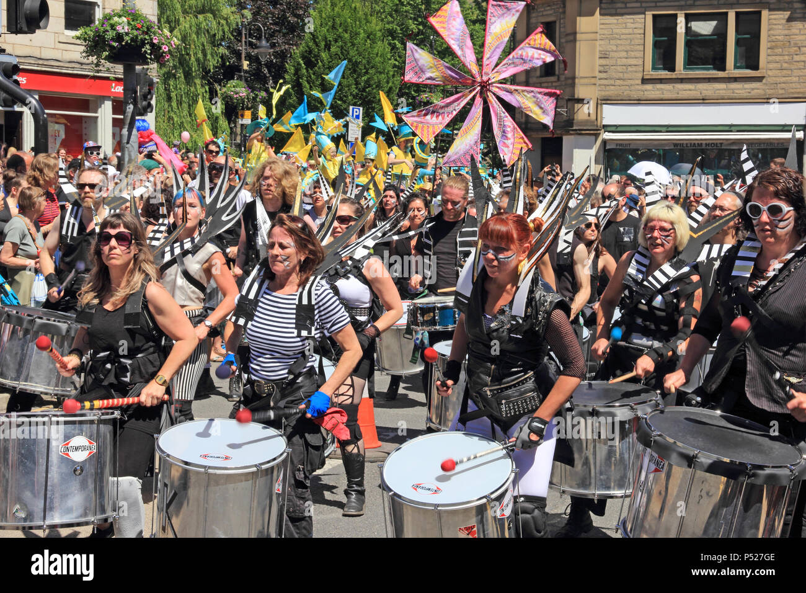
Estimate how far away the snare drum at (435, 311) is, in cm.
692.6
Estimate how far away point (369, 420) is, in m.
6.539
